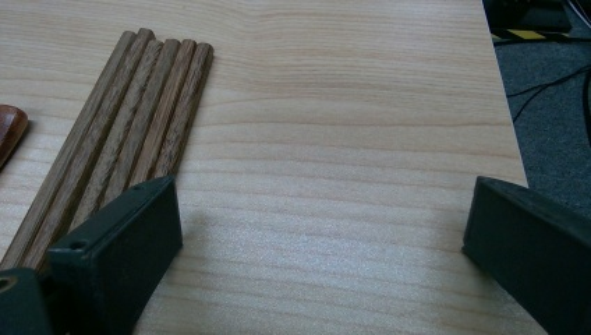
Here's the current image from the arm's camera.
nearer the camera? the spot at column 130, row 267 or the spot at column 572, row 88 The spot at column 130, row 267
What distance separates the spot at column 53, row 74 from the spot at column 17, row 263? 8.3 cm
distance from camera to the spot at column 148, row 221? 7.0 cm
